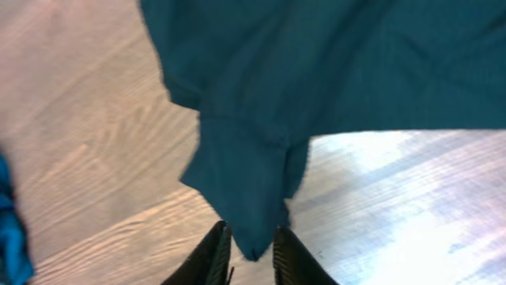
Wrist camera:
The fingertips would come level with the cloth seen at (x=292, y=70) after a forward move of 198 millimeters.
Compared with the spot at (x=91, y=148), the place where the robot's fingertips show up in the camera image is lower.
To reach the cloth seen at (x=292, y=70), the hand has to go right.
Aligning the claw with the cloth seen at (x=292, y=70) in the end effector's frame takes 40 millimeters to the right and 23 millimeters up.
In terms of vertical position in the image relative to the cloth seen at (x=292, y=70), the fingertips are further down.
